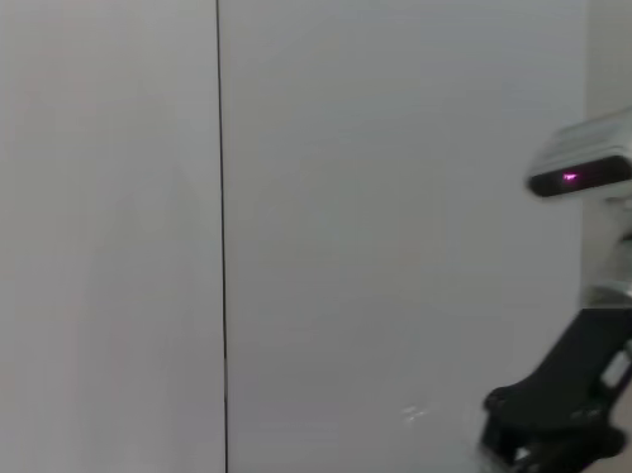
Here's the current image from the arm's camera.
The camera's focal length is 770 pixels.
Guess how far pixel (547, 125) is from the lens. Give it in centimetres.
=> about 81.1cm
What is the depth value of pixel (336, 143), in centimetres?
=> about 85.1cm
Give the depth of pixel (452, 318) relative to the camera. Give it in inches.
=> about 33.4in
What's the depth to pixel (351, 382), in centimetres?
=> about 87.6cm
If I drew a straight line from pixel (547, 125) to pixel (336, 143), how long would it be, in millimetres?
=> about 226mm
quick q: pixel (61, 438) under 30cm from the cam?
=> no
